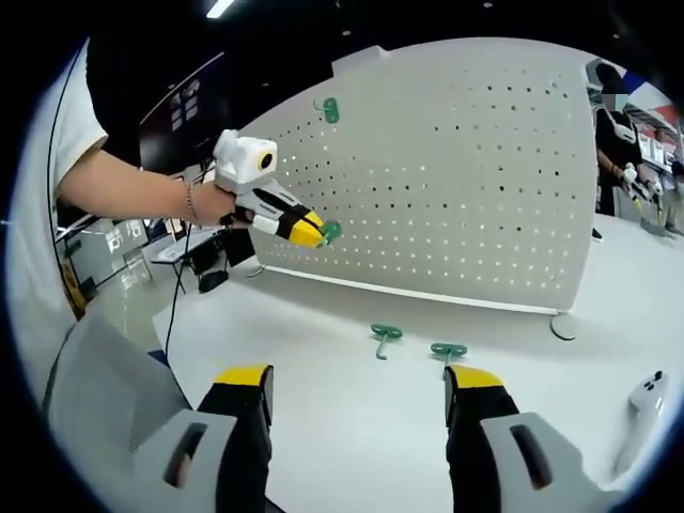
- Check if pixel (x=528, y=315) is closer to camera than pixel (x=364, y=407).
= Nope.
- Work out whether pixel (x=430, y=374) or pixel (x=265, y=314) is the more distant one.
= pixel (x=265, y=314)
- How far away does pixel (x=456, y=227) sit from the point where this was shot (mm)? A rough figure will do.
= 282
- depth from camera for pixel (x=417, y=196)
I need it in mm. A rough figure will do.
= 293
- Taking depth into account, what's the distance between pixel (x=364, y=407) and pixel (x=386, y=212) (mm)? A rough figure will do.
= 264
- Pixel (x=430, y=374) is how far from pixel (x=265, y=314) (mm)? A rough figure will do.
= 305
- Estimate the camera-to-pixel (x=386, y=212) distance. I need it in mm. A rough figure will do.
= 330
